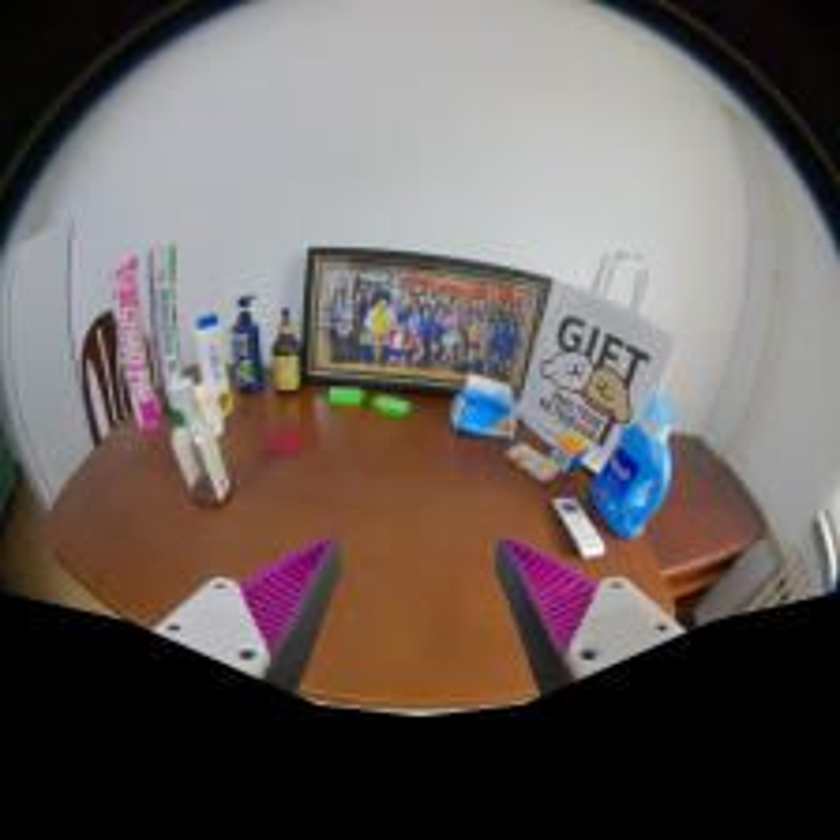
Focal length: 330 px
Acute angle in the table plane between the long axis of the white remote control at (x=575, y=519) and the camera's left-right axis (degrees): 84
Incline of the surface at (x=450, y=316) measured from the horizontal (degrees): 80
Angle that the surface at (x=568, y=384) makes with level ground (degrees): 87
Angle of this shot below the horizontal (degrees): 32
